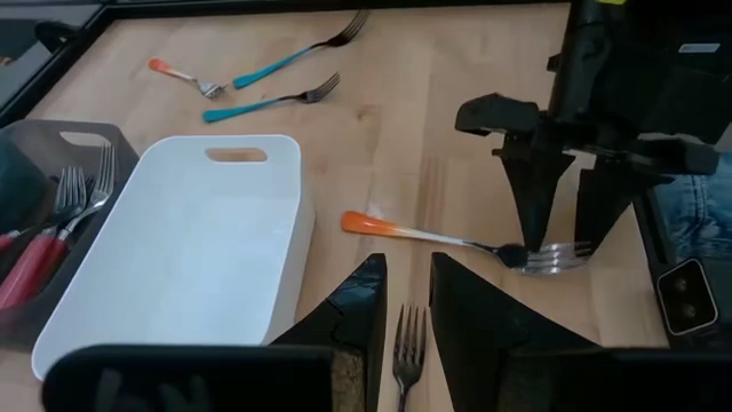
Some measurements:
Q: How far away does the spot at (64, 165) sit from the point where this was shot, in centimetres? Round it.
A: 39 centimetres
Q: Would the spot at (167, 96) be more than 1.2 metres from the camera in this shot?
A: no
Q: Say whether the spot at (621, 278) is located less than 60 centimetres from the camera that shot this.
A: yes
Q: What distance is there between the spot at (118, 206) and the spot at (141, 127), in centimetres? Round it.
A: 23 centimetres
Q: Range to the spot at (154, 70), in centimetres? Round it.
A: 52 centimetres
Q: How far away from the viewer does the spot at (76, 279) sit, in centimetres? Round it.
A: 24 centimetres
